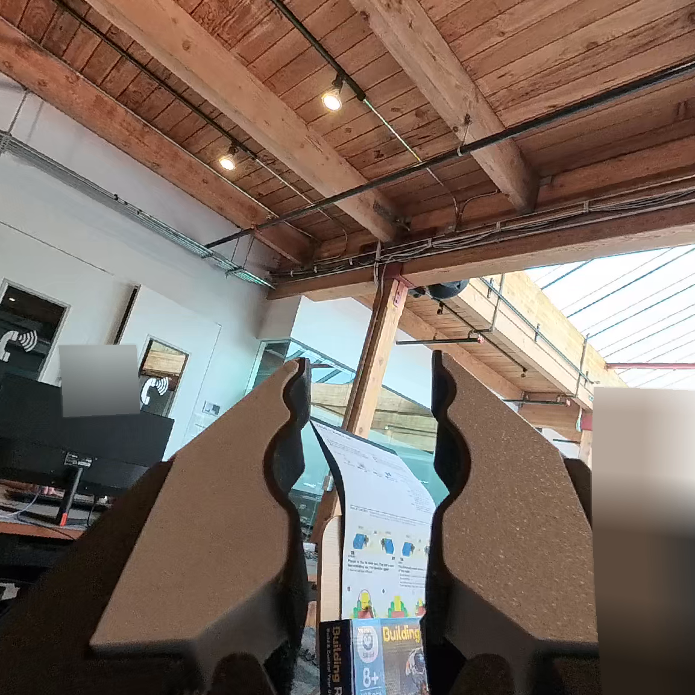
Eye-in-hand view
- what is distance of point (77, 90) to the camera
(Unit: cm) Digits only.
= 390.5
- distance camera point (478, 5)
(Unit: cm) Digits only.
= 253.5
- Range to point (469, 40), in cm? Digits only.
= 271.2
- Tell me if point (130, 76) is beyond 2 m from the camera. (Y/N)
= Y.
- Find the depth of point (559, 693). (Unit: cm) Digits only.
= 5.3
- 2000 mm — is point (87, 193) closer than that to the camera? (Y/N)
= N.
